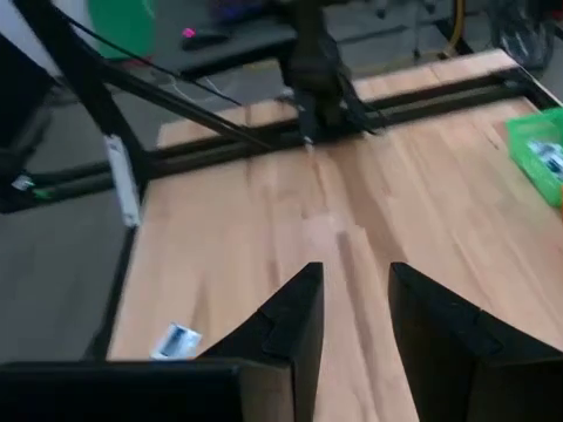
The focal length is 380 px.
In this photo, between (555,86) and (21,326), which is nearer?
(21,326)

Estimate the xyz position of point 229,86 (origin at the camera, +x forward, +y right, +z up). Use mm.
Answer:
(2489, -327, 802)

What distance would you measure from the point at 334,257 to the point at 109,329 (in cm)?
31.7

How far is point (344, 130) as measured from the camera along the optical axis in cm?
68.7

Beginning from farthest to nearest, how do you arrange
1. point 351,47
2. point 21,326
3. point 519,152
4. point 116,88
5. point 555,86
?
point 351,47 → point 555,86 → point 21,326 → point 116,88 → point 519,152

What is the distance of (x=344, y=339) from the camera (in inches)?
17.39

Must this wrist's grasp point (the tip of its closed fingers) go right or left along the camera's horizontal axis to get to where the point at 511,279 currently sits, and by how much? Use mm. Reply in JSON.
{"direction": "right", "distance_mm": 259}

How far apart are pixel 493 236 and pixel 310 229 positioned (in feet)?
0.839

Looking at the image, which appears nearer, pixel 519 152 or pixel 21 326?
pixel 519 152

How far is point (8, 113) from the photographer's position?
2.711 m

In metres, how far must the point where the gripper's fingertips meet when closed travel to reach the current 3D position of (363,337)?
0.361

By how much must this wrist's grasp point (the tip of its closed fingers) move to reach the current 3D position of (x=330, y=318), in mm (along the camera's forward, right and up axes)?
(357, 38, -113)

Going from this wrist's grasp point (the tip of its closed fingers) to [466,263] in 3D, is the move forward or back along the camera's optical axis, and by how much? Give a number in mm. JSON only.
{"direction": "forward", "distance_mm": 359}

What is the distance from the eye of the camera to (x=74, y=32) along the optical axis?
22.07 inches

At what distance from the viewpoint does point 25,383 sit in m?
0.038

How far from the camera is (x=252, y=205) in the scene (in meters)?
0.633

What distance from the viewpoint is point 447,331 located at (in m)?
0.064

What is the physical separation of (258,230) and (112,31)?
324.7 cm

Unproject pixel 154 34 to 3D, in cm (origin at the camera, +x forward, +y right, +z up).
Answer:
(107.4, -34.3, 48.1)

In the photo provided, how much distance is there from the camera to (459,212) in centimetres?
52.1

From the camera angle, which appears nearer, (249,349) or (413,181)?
(249,349)

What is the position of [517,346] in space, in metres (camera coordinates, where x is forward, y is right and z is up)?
(0.056, 0.038, -0.022)

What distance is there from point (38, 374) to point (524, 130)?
663mm

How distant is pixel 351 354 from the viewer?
0.427 m

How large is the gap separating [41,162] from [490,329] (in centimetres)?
301.3

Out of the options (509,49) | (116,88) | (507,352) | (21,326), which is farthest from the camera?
(509,49)

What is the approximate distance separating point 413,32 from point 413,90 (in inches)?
90.95
